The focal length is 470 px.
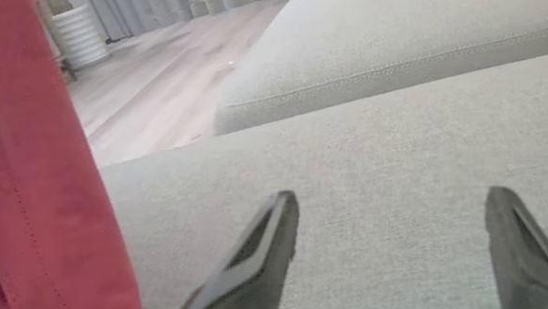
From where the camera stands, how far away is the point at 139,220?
35.5 cm

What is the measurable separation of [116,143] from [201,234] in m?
1.62

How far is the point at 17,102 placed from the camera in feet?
0.63

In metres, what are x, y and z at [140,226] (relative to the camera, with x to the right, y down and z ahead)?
(-0.088, 0.049, 0.346)

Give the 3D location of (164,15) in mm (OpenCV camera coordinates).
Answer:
(-846, -1106, 4058)

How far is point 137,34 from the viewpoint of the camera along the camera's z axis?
164.36 inches

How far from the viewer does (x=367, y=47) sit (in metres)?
0.64

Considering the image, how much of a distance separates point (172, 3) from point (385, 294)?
406.7cm

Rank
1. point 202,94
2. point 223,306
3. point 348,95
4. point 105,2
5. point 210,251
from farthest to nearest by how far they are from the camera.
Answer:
point 105,2 > point 202,94 > point 348,95 > point 210,251 > point 223,306

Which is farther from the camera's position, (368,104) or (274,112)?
(274,112)

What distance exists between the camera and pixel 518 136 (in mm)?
267

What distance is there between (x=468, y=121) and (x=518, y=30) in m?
0.34

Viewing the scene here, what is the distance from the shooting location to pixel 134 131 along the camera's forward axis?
1.89 metres

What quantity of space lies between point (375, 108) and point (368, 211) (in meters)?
0.16

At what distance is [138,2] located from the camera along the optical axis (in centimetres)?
405.2

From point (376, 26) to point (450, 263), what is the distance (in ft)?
1.76

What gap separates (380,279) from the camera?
21.2cm

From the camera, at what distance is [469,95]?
0.35 meters

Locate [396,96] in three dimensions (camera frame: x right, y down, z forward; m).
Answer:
(0.107, -0.052, 0.403)

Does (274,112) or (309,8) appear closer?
(274,112)

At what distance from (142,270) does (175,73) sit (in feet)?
7.48

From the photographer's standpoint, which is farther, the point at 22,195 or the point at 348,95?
the point at 348,95

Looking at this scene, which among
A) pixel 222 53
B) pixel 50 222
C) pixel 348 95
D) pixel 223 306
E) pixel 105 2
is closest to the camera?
pixel 223 306
